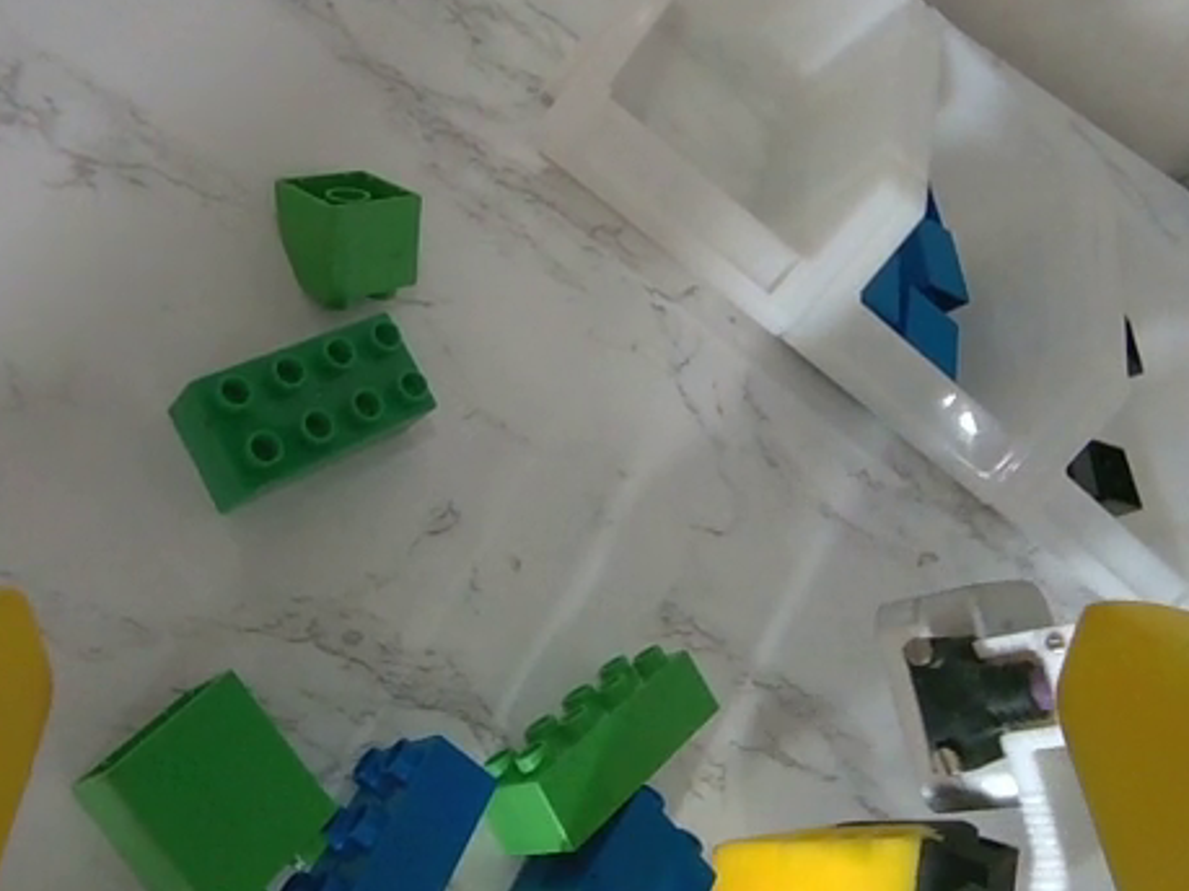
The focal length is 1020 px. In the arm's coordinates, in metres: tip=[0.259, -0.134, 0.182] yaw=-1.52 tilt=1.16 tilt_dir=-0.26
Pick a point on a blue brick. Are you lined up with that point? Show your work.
Blue brick: at (387, 856)
Going straight down, the gripper lands at: (134, 790)
Gap right in the image ≈ 0.055 m
Gap up in the image ≈ -0.009 m
Image right, in the arm's axes = (cos(yaw), sin(yaw)) = (cos(-1.52), sin(-1.52)) = (0.051, -0.999)
Image up, in the arm's axes = (-sin(yaw), cos(yaw)) = (0.999, 0.051)
Move = gap right × image right + gap up × image up = 0.055 × (0.051, -0.999) + (-0.009) × (0.999, 0.051) = (-0.006, -0.055) m
Goal = tip + move = (0.259, -0.134) + (-0.006, -0.055) = (0.253, -0.189) m
Length of the move = √((-0.006)² + (-0.055)²) = 0.055 m
Lined up (within 0.02 m)? 0.055 ≥ 0.02, so no
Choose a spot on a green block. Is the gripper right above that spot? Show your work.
Green block: at (211, 799)
Going straight down, the gripper lands at: (134, 790)
Gap right in the image ≈ 0.015 m
Gap up in the image ≈ 0.000 m
Image right, in the arm's axes = (cos(yaw), sin(yaw)) = (cos(-1.52), sin(-1.52)) = (0.051, -0.999)
Image up, in the arm's axes = (-sin(yaw), cos(yaw)) = (0.999, 0.051)
Move = gap right × image right + gap up × image up = 0.015 × (0.051, -0.999) + 0.000 × (0.999, 0.051) = (0.001, -0.015) m
Goal = tip + move = (0.259, -0.134) + (0.001, -0.015) = (0.260, -0.149) m
Length of the move = √(0.001² + (-0.015)²) = 0.015 m
Lined up (within 0.02 m)? 0.015 < 0.02, so yes
